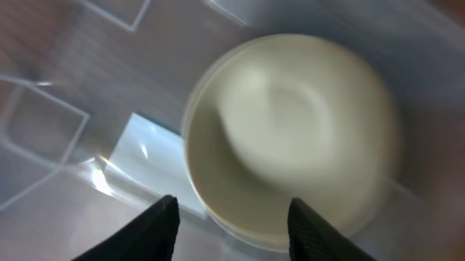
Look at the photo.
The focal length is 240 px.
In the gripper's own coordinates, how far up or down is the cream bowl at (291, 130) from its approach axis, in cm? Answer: Move 2.5 centimetres down.
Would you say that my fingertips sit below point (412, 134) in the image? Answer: Yes.
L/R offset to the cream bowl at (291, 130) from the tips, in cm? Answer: It comes to 5.9 centimetres right.
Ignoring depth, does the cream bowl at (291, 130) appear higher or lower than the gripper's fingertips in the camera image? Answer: The cream bowl at (291, 130) is higher in the camera image.
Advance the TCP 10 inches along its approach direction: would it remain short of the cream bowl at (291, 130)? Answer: No
